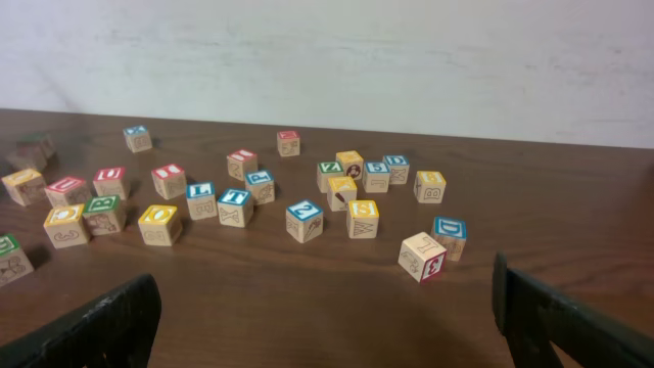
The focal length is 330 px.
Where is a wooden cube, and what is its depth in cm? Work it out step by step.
Position in the image: (423, 254)
Edges: (405, 239), (438, 272)
Span in the image = √((438 − 405)² + (272 − 239)²) = 47 px
Real span ≈ 4.6 cm
Depth = focal length × real span / span in the image = 330 × 4.6 / 47 = 32.3 cm
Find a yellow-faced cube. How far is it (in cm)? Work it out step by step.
Position in the image: (430, 180)
Edges: (414, 187), (445, 187)
Span in the image = 445 − 414 = 31 px
Real span ≈ 3.7 cm
Depth = focal length × real span / span in the image = 330 × 3.7 / 31 = 39.4 cm
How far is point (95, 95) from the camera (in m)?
0.62
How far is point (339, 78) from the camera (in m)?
0.57
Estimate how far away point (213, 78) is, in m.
0.59
